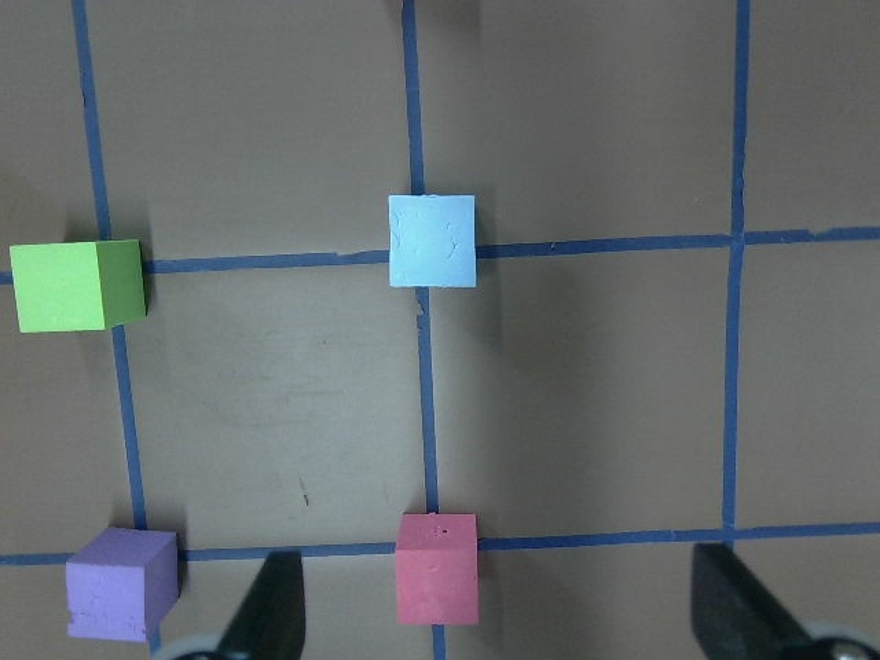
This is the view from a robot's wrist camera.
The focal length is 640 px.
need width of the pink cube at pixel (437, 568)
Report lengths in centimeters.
I'd estimate 6.1 cm.

